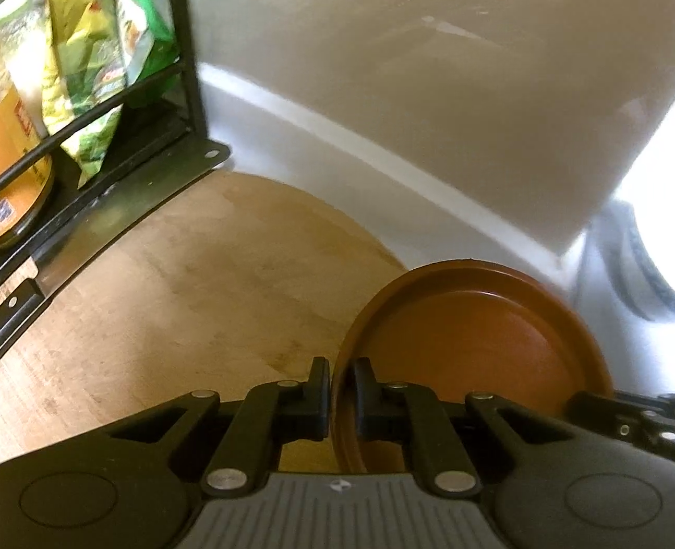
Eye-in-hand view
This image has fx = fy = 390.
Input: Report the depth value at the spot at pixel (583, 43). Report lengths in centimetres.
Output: roughly 11.5 cm
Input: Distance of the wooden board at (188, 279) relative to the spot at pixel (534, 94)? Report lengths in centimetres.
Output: roughly 21.2 cm
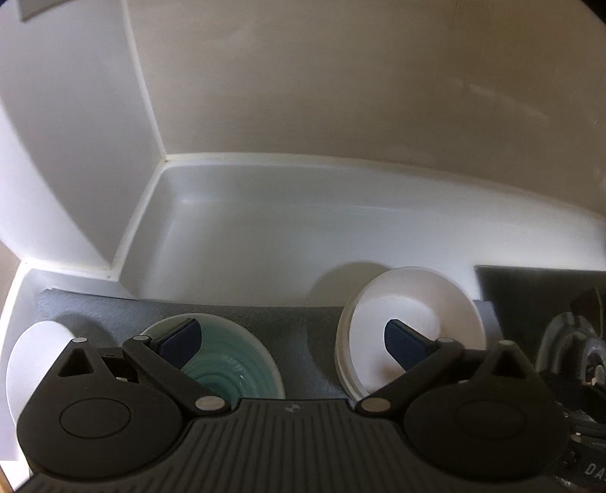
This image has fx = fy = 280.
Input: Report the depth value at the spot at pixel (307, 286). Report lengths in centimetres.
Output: roughly 26.7 cm
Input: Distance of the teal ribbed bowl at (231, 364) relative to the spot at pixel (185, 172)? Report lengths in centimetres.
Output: roughly 21.4 cm
